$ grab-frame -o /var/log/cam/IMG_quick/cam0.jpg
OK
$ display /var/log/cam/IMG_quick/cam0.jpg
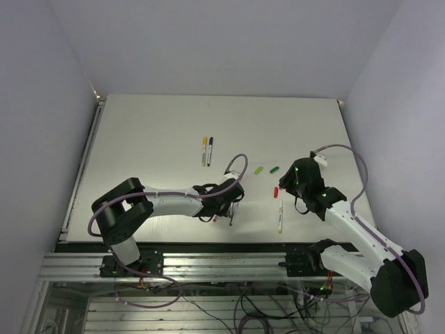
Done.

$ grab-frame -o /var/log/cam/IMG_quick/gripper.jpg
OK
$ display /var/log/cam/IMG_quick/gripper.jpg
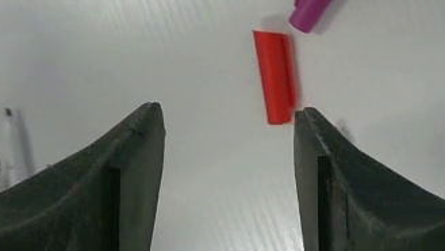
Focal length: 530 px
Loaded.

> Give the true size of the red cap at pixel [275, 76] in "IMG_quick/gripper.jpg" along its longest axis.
around 4.0 cm
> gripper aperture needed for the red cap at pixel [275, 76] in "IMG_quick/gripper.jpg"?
around 1.5 cm
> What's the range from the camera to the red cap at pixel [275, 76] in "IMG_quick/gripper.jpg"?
around 23.1 cm
